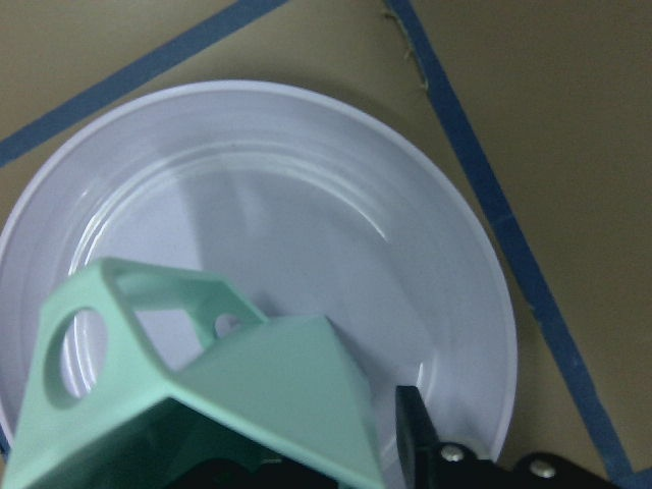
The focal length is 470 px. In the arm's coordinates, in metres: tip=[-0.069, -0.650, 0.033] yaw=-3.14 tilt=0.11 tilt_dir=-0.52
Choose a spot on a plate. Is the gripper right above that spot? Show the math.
Plate: at (335, 193)
Spot straight below the gripper: (367, 390)
Error right in the picture ≈ -0.011 m
Error up in the picture ≈ 0.077 m
Picture right, in the arm's axes = (cos(yaw), sin(yaw)) = (cos(-3.14), sin(-3.14)) = (-1.000, -0.002)
Picture up, in the arm's axes = (-sin(yaw), cos(yaw)) = (0.002, -1.000)
Move = error right × picture right + error up × picture up = -0.011 × (-1.000, -0.002) + 0.077 × (0.002, -1.000) = (0.011, -0.077) m
Goal = tip + move = (-0.069, -0.650) + (0.011, -0.077) = (-0.058, -0.727) m
Distance to move = √(0.011² + (-0.077)²) = 0.078 m
Lined up (within 0.02 m)? 0.078 ≥ 0.02, so no
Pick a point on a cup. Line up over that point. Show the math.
Cup: at (224, 397)
Spot straight below the gripper: (367, 390)
Error right in the picture ≈ -0.025 m
Error up in the picture ≈ 0.033 m
Picture right, in the arm's axes = (cos(yaw), sin(yaw)) = (cos(-3.14), sin(-3.14)) = (-1.000, -0.002)
Picture up, in the arm's axes = (-sin(yaw), cos(yaw)) = (0.002, -1.000)
Move = error right × picture right + error up × picture up = -0.025 × (-1.000, -0.002) + 0.033 × (0.002, -1.000) = (0.025, -0.033) m
Goal = tip + move = (-0.069, -0.650) + (0.025, -0.033) = (-0.044, -0.683) m
Distance to move = √(0.025² + (-0.033)²) = 0.041 m
Lined up before moving (within 0.02 m)? 0.041 ≥ 0.02, so no
